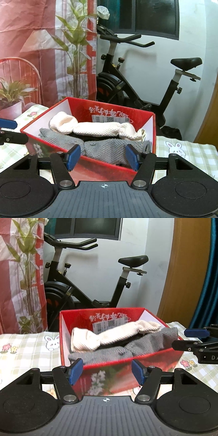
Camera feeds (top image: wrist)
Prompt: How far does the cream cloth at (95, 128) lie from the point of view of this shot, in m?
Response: It's 0.310 metres away.

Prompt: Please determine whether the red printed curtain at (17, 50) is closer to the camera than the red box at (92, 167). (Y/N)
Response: N

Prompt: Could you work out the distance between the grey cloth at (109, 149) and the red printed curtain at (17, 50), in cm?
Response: Roughly 62.0 centimetres.

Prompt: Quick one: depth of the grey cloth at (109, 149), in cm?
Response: Approximately 24.6 centimetres.

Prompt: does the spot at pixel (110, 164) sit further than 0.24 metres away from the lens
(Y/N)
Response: N

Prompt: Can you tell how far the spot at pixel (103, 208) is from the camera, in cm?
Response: Looks like 3.8 centimetres.

